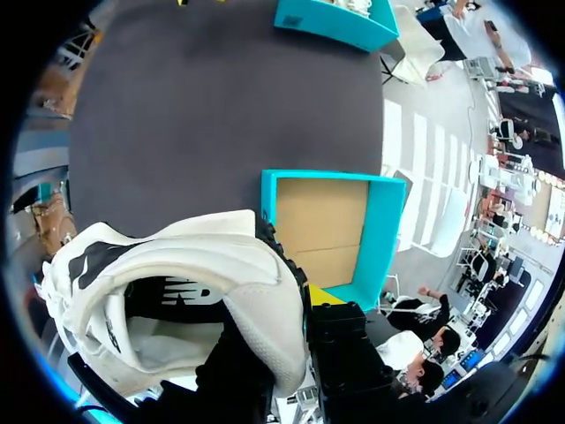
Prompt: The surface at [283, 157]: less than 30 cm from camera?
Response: no

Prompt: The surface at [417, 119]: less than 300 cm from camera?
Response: yes

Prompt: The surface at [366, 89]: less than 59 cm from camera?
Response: yes

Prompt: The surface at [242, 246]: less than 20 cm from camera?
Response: yes

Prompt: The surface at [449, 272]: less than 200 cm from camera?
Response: no

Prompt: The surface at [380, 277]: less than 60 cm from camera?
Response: yes

